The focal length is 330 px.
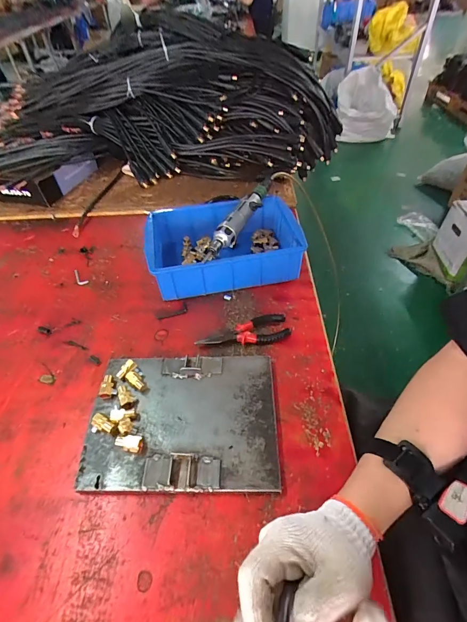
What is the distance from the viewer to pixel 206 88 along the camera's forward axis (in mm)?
917

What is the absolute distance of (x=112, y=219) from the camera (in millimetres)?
837

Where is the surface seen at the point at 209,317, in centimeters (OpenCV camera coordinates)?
(-4.3, 1.1, 59.4)

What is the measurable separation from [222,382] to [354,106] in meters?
2.671

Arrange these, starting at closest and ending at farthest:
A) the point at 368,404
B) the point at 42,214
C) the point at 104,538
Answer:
the point at 104,538 < the point at 368,404 < the point at 42,214

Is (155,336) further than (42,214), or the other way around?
(42,214)

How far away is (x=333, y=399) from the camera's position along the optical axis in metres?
0.482

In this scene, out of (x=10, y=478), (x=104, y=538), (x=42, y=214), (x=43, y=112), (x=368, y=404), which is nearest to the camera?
(x=104, y=538)

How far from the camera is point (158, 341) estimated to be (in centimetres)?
56.5

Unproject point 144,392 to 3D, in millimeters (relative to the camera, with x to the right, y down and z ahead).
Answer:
(-130, 119, 480)

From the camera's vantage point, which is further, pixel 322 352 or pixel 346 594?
pixel 322 352

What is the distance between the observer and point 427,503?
12.46 inches

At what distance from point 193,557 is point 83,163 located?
990 mm

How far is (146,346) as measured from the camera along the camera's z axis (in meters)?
0.560

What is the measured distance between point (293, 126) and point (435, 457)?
3.111ft

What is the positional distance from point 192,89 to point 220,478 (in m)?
0.982

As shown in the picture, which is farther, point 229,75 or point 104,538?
point 229,75

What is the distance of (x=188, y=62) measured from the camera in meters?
0.870

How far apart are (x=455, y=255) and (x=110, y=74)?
1624 mm

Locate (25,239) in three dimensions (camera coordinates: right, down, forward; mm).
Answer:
(-494, -171, 780)

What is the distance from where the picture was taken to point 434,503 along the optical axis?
31.1 centimetres

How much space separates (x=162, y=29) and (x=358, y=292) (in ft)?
4.254

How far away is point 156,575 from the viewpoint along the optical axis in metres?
0.352
